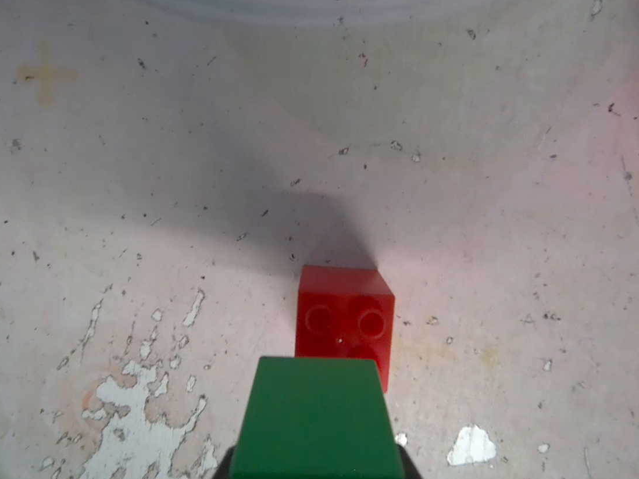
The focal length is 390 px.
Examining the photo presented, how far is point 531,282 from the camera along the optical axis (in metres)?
0.163

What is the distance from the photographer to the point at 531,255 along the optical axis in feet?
0.528

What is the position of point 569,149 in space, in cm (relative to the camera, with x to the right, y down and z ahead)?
(9.8, -3.3, 15.4)

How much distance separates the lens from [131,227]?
0.525 feet

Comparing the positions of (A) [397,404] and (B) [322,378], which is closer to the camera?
(B) [322,378]

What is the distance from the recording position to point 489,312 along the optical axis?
16.5cm

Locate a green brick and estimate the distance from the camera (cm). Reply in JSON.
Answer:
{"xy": [316, 435], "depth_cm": 7.7}

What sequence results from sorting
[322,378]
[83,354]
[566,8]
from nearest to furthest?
[322,378]
[566,8]
[83,354]

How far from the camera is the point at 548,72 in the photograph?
0.492ft

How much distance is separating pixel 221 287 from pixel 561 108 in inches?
5.95

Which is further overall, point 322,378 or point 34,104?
point 34,104

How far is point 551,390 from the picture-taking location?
0.557ft

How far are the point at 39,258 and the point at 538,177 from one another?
0.676 feet

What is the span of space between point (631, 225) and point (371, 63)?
0.121 meters

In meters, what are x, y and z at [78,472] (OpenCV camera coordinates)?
(-0.108, 0.098, 0.177)

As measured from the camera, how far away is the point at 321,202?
6.22 inches

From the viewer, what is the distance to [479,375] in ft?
0.554

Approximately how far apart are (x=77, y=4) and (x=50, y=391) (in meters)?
0.151
